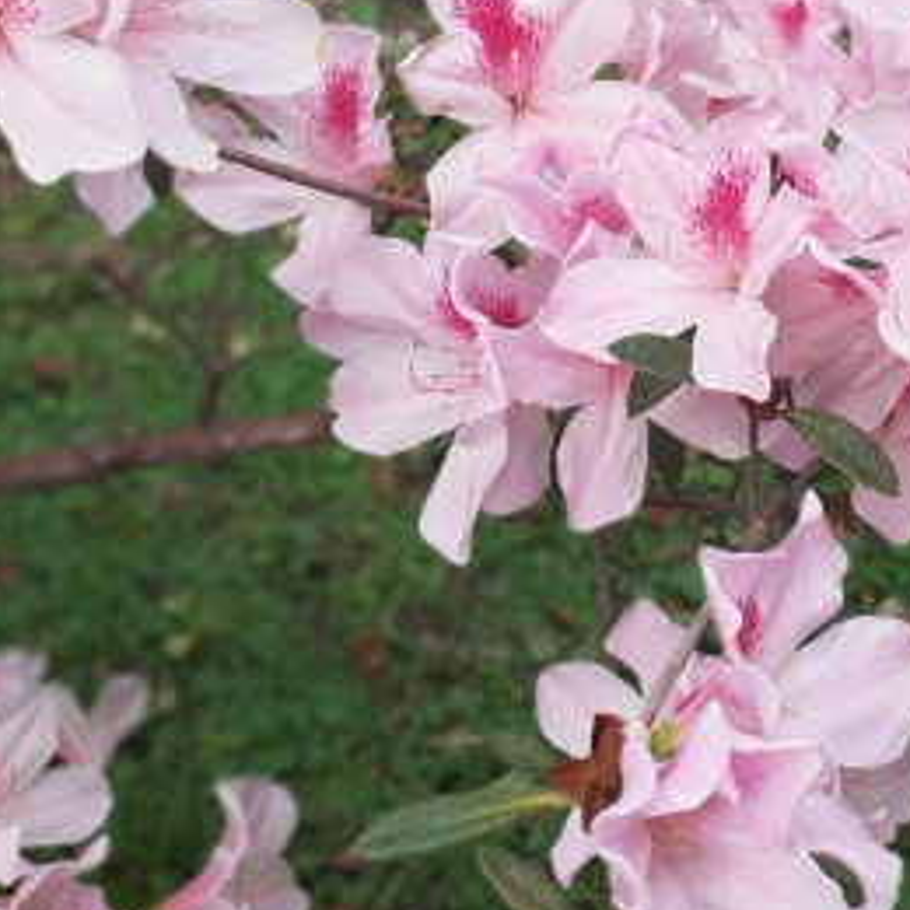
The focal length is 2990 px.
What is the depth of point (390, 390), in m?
0.640
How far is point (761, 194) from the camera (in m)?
0.585
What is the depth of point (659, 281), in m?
0.585
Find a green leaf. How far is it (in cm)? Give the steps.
Location: (460, 817)
Edge pixels: (355, 848), (568, 792)
Size in pixels = sqrt((568 - 355)^2 + (848 - 792)^2) = 220 px
True size: about 4.4 cm
Distance = focal length * true size / size in pixels = 2990 * 4.4 / 220 = 59.8 cm
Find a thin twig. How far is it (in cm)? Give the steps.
Location: (330, 187)
Edge pixels: (222, 152), (428, 215)
Size in pixels = sqrt((428 - 222)^2 + (215 - 152)^2) = 215 px
True size: about 4.8 cm
Distance = focal length * true size / size in pixels = 2990 * 4.8 / 215 = 66.8 cm
